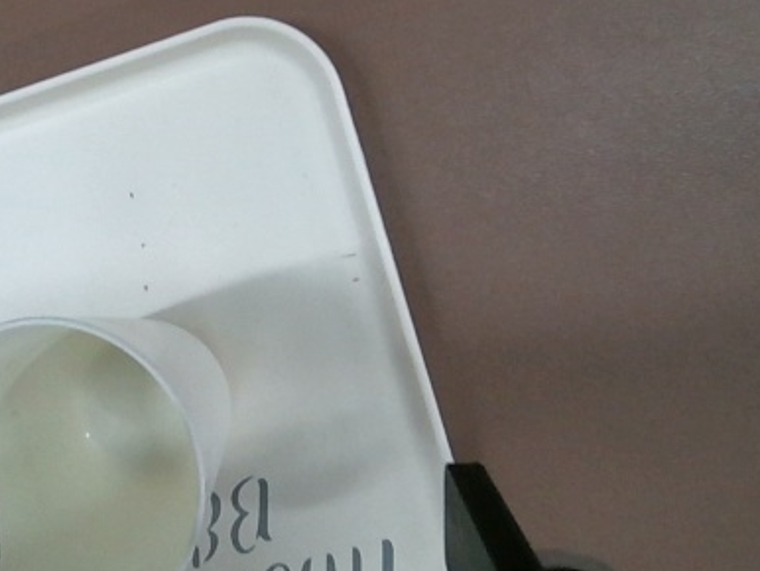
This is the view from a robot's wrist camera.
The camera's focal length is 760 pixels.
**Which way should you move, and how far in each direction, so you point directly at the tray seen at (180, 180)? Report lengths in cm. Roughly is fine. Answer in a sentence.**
Move 2 centimeters to the left and 6 centimeters up.

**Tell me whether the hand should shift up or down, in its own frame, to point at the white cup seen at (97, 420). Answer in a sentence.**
For pointing at the white cup seen at (97, 420), the required vertical shift in the gripper's frame is down.

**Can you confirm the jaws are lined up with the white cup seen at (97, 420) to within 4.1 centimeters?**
no

